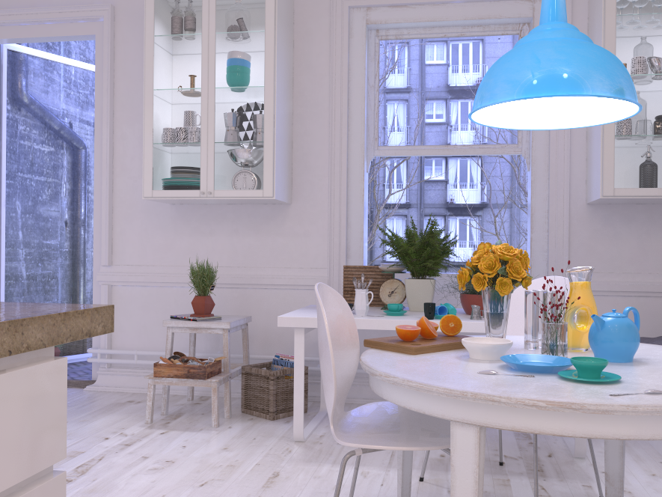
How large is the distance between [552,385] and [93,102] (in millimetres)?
4926

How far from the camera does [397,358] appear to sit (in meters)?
1.90

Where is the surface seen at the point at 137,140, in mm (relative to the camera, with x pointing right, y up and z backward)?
(-1283, 717, -4439)

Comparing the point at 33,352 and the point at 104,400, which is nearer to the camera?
the point at 33,352

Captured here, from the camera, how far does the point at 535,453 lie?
7.41 feet

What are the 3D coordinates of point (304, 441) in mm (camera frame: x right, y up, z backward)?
(-131, -942, -3242)

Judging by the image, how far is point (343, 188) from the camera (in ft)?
13.7

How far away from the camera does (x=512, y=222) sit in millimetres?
7212

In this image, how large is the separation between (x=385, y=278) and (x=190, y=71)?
5.49ft

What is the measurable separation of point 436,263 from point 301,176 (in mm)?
1163

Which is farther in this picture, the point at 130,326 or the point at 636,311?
the point at 130,326

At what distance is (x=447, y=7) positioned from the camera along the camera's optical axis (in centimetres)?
410

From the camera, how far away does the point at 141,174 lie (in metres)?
4.43

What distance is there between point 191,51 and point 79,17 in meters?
1.10

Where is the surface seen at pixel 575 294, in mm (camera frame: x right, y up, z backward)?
(765, -144, -2054)

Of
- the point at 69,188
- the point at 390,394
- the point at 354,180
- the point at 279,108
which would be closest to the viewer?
the point at 390,394

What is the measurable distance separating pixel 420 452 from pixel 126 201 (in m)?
2.57

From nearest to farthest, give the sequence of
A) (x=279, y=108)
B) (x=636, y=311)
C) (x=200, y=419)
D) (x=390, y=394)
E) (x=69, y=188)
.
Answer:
(x=390, y=394)
(x=636, y=311)
(x=200, y=419)
(x=279, y=108)
(x=69, y=188)

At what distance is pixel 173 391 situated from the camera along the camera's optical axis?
4.31 metres

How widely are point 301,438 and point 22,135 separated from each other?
3326mm

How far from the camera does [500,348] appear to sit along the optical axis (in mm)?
1853

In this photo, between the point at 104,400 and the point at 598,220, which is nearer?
the point at 598,220

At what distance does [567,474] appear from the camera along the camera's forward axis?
2786 mm
